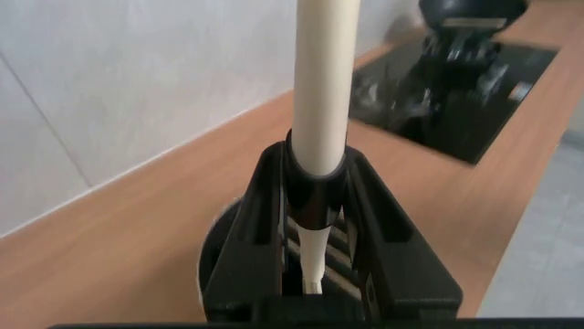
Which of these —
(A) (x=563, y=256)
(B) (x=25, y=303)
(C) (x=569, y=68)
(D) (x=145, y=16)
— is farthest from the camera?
(A) (x=563, y=256)

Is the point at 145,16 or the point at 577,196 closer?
the point at 145,16

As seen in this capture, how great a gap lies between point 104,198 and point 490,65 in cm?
94.8

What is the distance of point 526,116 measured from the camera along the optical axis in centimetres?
58.7

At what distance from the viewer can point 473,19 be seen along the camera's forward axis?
77.0 cm

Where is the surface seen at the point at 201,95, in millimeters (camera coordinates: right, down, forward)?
(-205, -168, 675)

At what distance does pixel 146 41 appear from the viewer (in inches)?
21.13

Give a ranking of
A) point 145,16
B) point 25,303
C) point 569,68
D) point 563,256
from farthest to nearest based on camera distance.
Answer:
1. point 563,256
2. point 569,68
3. point 145,16
4. point 25,303

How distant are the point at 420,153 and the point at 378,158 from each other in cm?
7.7

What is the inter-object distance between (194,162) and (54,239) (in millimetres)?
272

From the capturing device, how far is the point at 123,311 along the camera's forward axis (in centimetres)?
37.8

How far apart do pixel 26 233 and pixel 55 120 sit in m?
0.20

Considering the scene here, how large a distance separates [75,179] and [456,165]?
0.69m

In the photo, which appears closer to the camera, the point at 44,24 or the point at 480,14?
the point at 44,24

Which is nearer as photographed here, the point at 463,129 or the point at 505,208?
the point at 505,208

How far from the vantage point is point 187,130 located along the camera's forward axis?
684mm

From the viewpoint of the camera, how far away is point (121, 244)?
0.46m

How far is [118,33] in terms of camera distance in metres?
0.50

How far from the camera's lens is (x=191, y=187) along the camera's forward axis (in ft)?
1.86

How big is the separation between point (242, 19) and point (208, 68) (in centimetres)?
13.8

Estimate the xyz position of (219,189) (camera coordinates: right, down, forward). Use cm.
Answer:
(-13.5, 3.9, 56.1)

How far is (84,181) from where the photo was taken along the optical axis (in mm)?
562

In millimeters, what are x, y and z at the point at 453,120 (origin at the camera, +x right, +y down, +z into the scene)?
(328, -99, 596)
